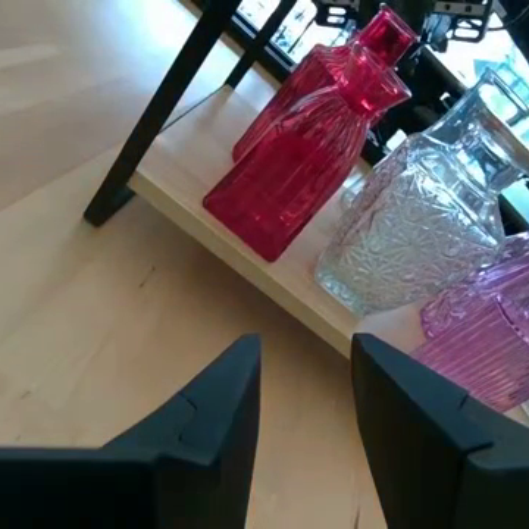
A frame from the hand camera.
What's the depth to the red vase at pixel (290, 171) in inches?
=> 9.6 in
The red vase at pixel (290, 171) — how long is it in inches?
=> 4.4 in
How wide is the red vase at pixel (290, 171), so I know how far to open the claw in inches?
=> 1.8 in
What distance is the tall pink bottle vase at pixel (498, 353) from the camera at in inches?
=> 10.4 in
